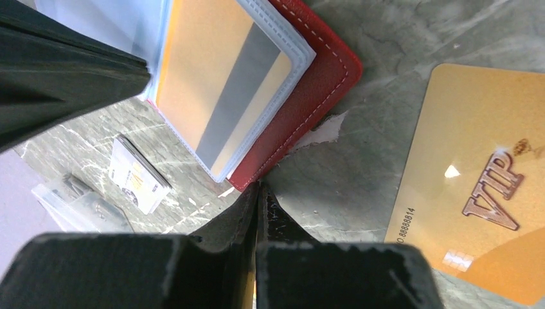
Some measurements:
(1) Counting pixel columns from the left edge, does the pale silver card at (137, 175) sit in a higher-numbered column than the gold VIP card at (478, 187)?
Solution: No
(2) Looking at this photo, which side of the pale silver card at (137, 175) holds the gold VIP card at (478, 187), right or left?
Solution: Right
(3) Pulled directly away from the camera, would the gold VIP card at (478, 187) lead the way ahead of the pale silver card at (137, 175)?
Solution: No
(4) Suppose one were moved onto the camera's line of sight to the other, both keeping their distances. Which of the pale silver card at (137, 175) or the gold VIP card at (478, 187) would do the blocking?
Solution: The gold VIP card
